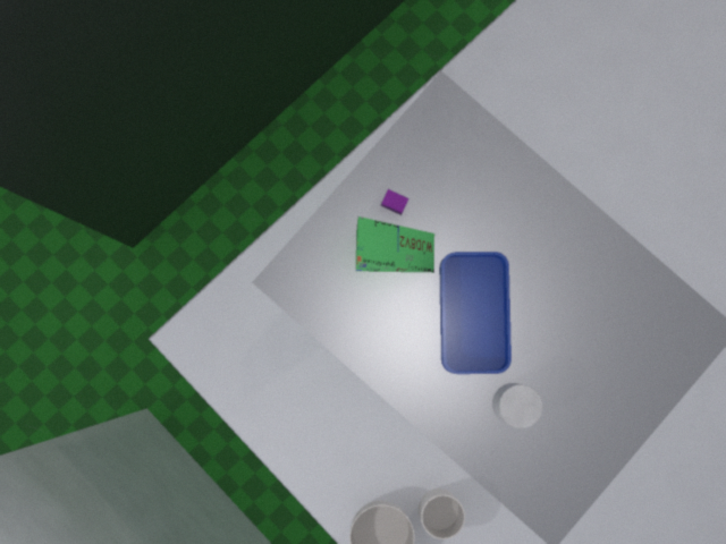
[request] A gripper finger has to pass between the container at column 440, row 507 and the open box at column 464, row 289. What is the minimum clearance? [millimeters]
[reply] 137
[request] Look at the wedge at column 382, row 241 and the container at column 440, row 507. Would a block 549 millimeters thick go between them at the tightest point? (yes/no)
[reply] no
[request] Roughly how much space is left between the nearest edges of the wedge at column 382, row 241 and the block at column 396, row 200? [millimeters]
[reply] 21
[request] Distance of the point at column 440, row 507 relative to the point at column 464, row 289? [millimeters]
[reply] 260
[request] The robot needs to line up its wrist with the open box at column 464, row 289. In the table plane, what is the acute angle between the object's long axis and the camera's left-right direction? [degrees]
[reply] 89
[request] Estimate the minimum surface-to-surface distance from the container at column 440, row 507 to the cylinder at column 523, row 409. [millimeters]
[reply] 103
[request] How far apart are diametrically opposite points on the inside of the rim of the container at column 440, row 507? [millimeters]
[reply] 47
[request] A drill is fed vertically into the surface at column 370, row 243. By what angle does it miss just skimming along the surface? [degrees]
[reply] 34
